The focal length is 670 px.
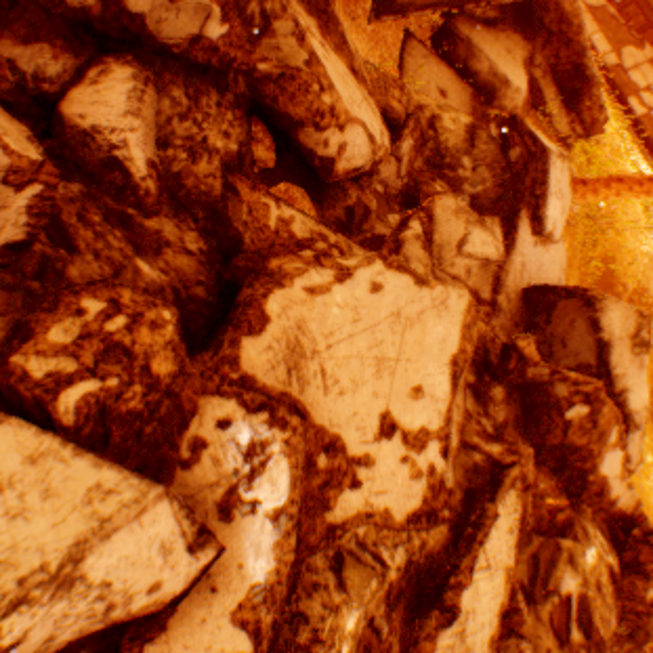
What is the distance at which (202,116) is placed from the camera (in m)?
4.86

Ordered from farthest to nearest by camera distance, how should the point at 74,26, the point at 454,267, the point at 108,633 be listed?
the point at 454,267 > the point at 74,26 > the point at 108,633

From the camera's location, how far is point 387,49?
877cm

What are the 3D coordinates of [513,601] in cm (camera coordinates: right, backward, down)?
(136, -529, 192)

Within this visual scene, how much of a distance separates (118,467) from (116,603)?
591mm

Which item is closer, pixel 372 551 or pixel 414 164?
pixel 372 551

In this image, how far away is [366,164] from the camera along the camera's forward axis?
605 cm

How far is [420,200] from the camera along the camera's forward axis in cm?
718

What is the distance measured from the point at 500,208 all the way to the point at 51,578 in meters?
6.28

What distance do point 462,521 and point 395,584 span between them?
0.61 meters

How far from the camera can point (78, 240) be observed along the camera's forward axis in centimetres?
437

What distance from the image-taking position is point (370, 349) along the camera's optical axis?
4672 mm

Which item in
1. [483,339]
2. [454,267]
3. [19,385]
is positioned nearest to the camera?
[19,385]

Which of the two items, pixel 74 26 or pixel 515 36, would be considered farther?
pixel 515 36

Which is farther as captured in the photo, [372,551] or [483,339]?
[483,339]

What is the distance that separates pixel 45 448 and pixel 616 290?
1693cm

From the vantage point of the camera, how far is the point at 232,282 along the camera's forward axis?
487 centimetres

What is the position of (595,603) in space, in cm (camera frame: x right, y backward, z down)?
(220, -595, 218)

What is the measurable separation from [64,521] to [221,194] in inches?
109

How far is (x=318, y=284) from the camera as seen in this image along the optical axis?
4.58 meters

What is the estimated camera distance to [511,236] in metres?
7.81

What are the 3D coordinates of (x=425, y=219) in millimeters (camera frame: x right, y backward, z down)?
(1049, -7008, -1174)

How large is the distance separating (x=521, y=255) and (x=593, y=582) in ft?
11.4
